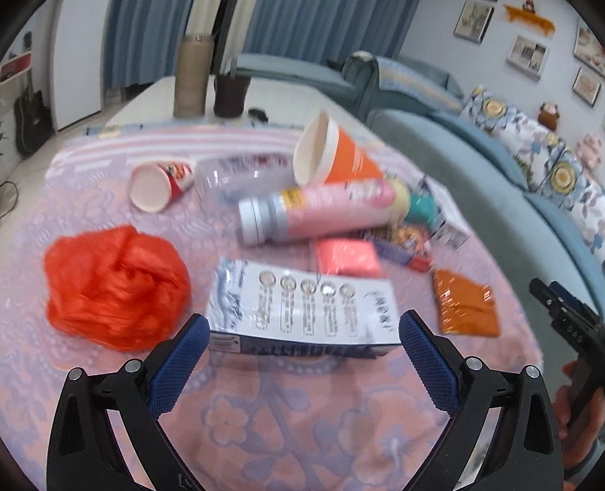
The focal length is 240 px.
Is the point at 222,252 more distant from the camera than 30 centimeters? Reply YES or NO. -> NO
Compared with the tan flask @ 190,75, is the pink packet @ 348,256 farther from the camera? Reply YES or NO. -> NO
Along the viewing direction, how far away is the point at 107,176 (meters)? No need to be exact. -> 0.23 meters
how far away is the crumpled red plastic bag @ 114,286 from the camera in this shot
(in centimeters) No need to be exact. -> 11 centimeters
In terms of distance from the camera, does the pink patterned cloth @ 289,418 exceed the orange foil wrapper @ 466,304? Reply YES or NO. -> NO
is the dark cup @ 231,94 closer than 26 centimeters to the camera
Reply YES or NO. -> NO
